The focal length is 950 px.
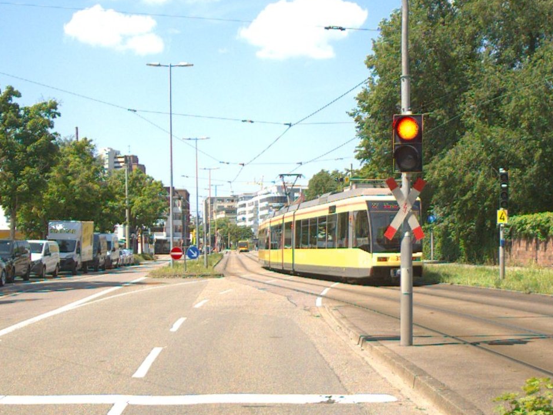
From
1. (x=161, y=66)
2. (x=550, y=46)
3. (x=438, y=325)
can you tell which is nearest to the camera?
(x=438, y=325)

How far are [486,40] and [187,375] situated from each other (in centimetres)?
4685

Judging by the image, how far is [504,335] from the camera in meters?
14.1

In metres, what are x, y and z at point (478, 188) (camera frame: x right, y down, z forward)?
(10.86, -0.93, 51.27)

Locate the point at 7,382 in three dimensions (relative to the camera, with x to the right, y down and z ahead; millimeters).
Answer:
(-2969, 1848, 10379)

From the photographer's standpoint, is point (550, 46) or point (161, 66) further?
point (550, 46)

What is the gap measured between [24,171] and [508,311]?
3962 centimetres

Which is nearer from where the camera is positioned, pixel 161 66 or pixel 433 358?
pixel 433 358

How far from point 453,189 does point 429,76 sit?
6.36 m

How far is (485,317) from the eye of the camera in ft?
58.3

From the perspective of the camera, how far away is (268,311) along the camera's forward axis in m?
20.8

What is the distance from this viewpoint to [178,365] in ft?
39.3

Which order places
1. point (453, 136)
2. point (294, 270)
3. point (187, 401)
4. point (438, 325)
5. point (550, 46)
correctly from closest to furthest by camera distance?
point (187, 401) → point (438, 325) → point (294, 270) → point (550, 46) → point (453, 136)

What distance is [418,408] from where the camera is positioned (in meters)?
8.73

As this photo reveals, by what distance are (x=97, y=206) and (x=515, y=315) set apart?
192 ft

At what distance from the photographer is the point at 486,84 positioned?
177 ft

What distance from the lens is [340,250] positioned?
35.1m

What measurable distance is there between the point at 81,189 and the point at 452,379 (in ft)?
186

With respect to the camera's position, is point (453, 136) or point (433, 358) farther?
point (453, 136)

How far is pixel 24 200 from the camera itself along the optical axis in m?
54.5

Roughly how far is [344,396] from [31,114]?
4821 cm

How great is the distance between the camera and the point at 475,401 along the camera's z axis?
8278 millimetres

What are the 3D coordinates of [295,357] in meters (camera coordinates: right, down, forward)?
(0.25, 1.90, 12.62)
